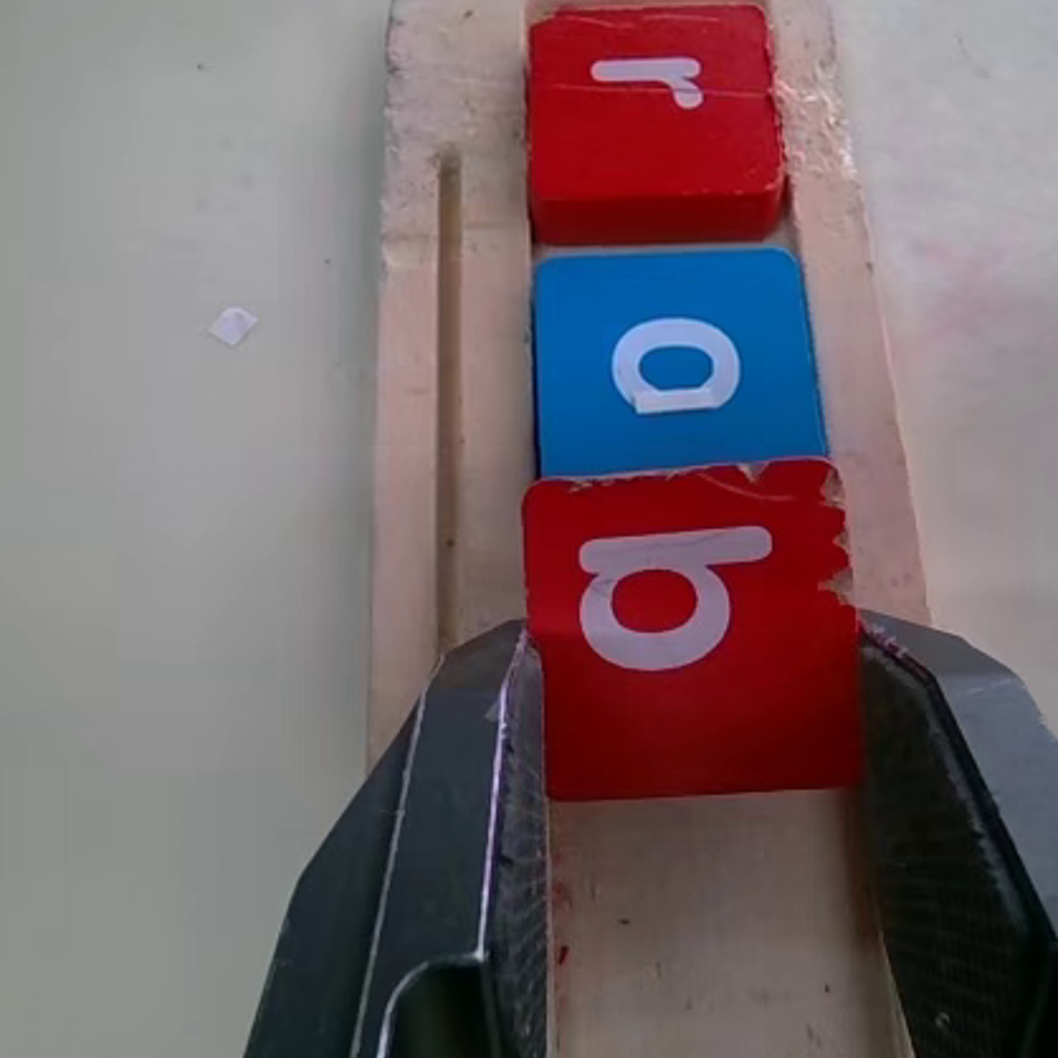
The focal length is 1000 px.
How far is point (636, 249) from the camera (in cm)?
12.4
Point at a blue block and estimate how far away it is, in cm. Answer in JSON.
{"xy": [672, 353], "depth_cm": 11.4}
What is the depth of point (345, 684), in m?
0.114
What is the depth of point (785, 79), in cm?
13.5
